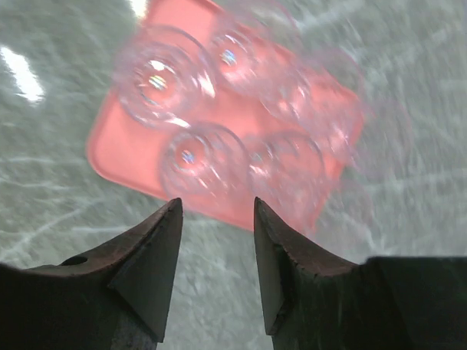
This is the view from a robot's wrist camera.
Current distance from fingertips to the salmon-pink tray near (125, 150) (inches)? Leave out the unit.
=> 8.6
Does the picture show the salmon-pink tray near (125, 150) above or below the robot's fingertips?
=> above
